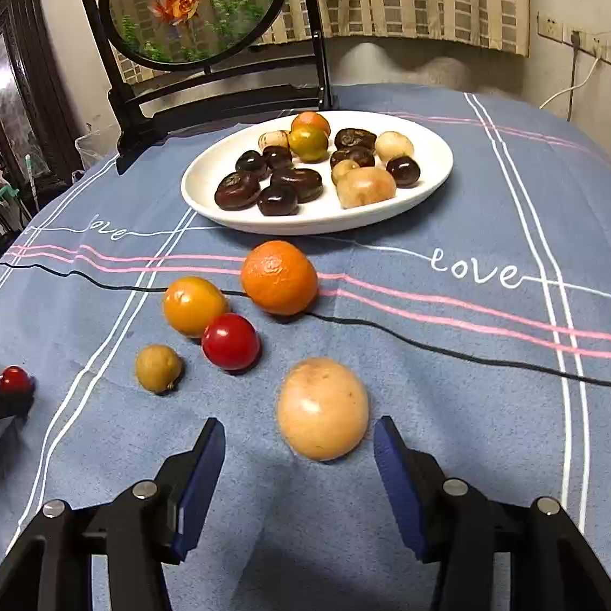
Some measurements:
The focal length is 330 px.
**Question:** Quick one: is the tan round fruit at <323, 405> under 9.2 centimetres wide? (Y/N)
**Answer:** Y

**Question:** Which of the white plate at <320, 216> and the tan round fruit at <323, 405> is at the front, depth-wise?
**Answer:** Comparing the white plate at <320, 216> with the tan round fruit at <323, 405>, the nearer to the camera is the tan round fruit.

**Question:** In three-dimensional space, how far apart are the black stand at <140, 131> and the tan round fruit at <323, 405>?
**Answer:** distance from the black stand at <140, 131> to the tan round fruit at <323, 405> is roughly 58.4 centimetres

